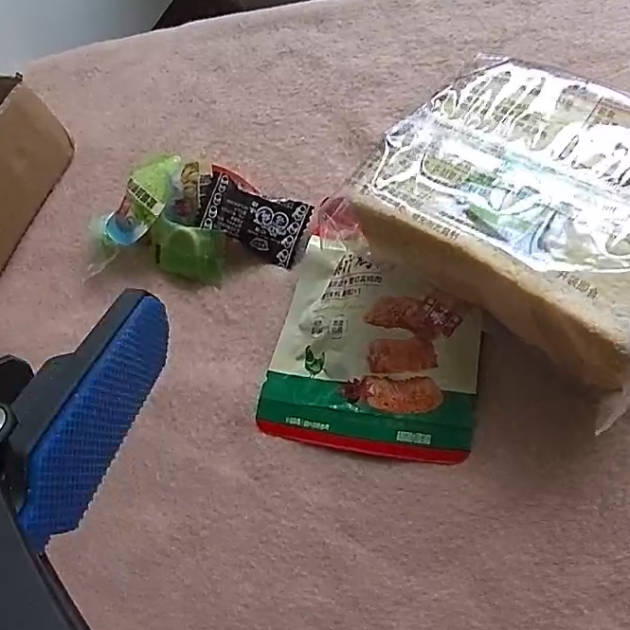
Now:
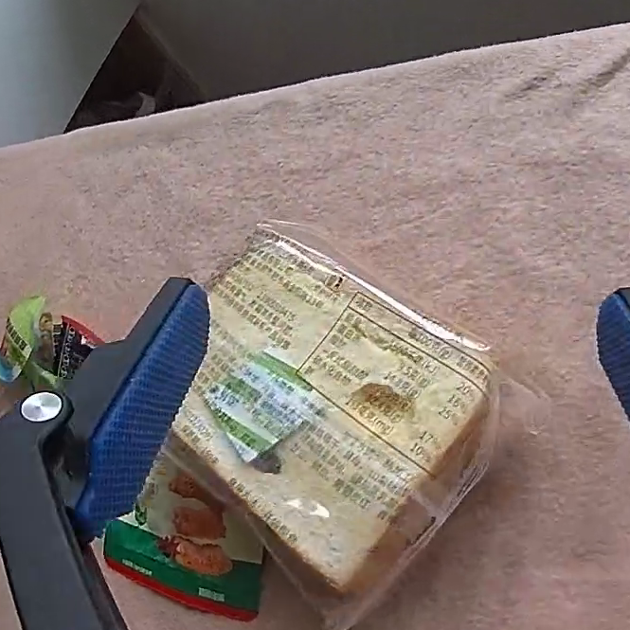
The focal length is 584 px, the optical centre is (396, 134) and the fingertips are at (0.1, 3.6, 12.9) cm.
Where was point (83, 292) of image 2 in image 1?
[222, 156]
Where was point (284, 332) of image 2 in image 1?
[529, 132]
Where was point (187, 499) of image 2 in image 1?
[389, 330]
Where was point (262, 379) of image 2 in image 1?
[511, 170]
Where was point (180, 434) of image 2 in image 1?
[424, 229]
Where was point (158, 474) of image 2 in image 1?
[351, 307]
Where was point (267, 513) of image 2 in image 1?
[543, 287]
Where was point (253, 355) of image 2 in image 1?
[497, 154]
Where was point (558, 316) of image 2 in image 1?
out of view
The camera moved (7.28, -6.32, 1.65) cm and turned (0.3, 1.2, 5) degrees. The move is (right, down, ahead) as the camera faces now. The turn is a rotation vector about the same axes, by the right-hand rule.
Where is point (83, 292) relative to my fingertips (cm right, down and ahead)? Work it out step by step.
Match in image 1: (222, 156)
Lens distortion: too large to triangulate
Estimated depth ≈ 27.0 cm
Right of the camera ≈ -16.6 cm
Down from the camera ≈ 8.4 cm
From the fingertips = (right, down, depth) − fingertips = (-16.6, 8.4, 27.0) − (0.1, 3.6, 12.9) = (-16.7, 4.8, 14.1) cm
If I closed now, would that point be between the fingertips? no
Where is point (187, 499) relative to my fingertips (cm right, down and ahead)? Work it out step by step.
Match in image 1: (389, 330)
Lens distortion: too large to triangulate
Estimated depth ≈ 16.7 cm
Right of the camera ≈ -7.4 cm
Down from the camera ≈ 12.9 cm
From the fingertips = (right, down, depth) − fingertips = (-7.4, 12.9, 16.7) − (0.1, 3.6, 12.9) = (-7.5, 9.3, 3.8) cm
If I closed now, would that point be between the fingertips? no
